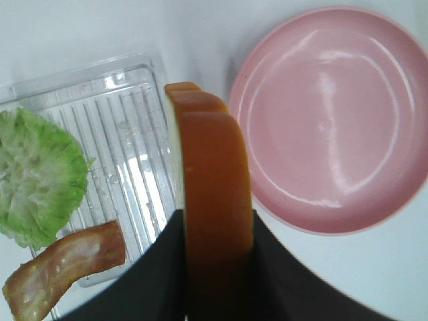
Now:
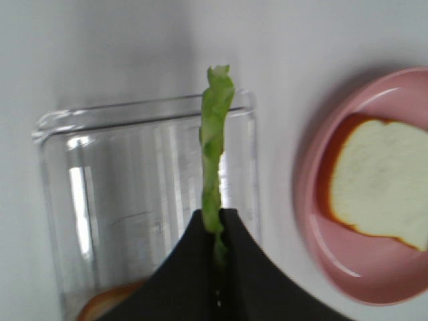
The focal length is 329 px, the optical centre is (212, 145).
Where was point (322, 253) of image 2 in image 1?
[264, 193]
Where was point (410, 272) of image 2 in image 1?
[365, 208]
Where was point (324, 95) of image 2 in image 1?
[242, 52]
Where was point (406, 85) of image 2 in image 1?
[317, 29]
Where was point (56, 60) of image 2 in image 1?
[13, 58]
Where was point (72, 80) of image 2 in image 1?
[26, 71]
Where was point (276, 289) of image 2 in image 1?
on the gripper
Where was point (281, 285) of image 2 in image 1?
on the gripper
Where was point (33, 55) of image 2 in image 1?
out of view
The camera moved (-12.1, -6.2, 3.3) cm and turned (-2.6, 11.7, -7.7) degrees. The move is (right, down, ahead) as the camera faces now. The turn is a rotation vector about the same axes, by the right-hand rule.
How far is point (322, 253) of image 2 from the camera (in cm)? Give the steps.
Same point in image 1: (264, 193)
Lens distortion: small
With the camera's turn undone = (264, 193) rotated by (2.6, -11.7, 7.7) degrees = (191, 179)
Disparity in x = 191 - 322 = -131 px
Pixels from centre = 191 - 212 = -21 px
Depth = (focal length * move right - pixels from centre * move ahead) / disparity = (329 * (-12.1) - (-21) * 3.3) / (-131) = (-3980.9 - (-69.3)) / (-131) = -3911.6 / (-131) = 29.9 cm
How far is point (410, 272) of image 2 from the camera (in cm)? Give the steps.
Same point in image 1: (365, 208)
Lens distortion: small
With the camera's turn undone = (365, 208) rotated by (2.6, -11.7, 7.7) degrees = (281, 203)
Disparity in x = 281 - 410 = -129 px
Pixels from centre = 281 - 212 = 69 px
Depth = (focal length * move right - pixels from centre * move ahead) / disparity = (329 * (-12.1) - 69 * 3.3) / (-129) = (-3980.9 - 227.7) / (-129) = -4208.6 / (-129) = 32.6 cm
